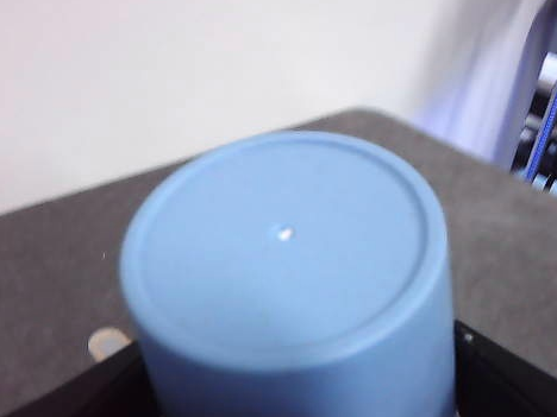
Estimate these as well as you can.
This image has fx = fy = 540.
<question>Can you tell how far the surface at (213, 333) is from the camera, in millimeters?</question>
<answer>78 millimeters</answer>
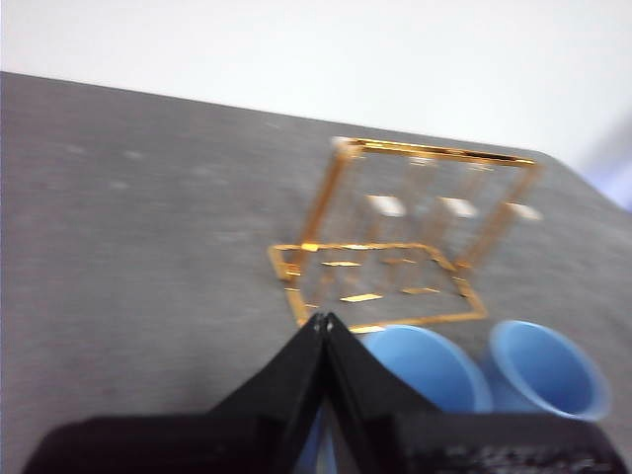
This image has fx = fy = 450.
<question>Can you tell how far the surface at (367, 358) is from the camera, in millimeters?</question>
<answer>100 millimeters</answer>
